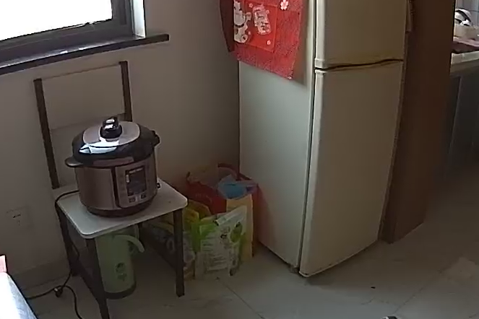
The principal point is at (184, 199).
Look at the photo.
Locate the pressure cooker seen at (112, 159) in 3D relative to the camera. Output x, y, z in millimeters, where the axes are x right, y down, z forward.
(-218, -108, 1347)
